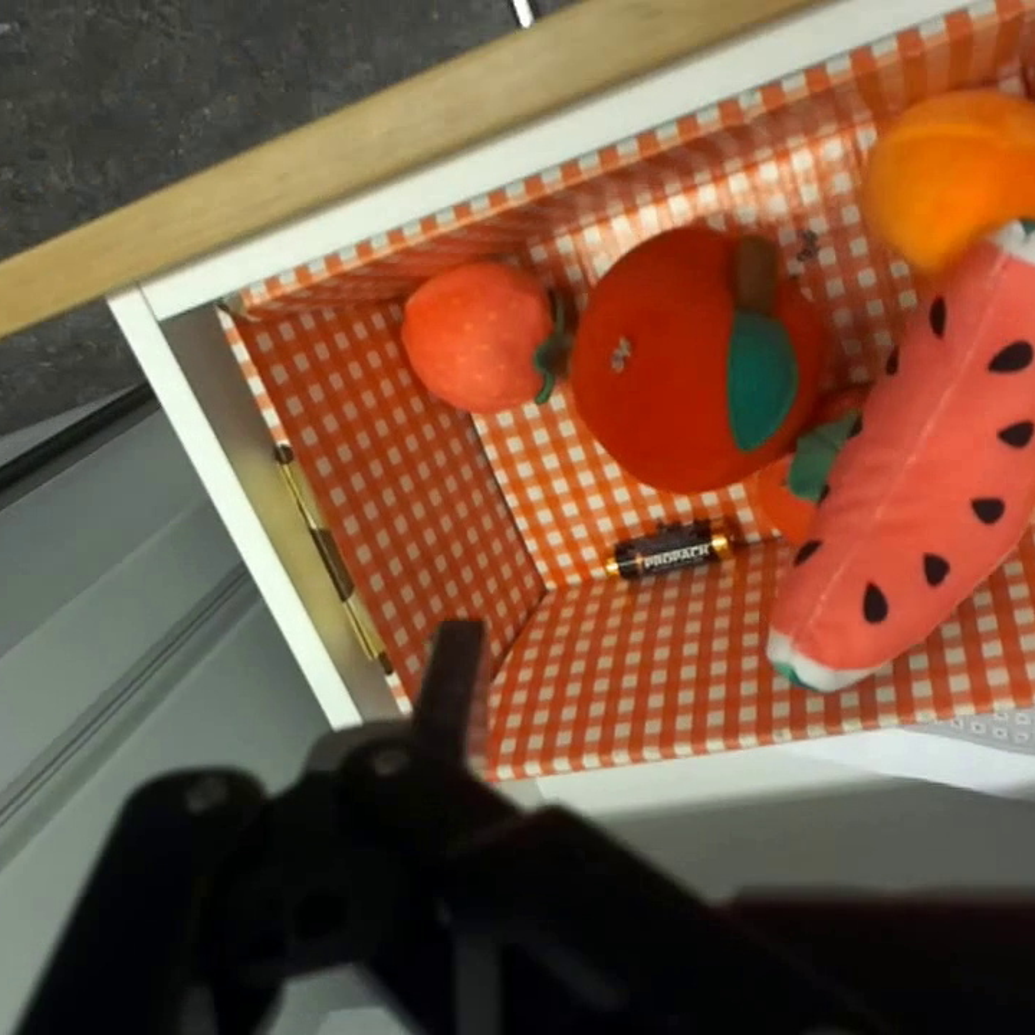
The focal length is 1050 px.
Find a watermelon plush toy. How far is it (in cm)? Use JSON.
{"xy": [939, 472], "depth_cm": 27.4}
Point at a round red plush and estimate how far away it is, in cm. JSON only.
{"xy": [479, 311], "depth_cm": 34.8}
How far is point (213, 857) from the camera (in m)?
0.099
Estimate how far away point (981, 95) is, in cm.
29.0
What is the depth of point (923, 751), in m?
0.420
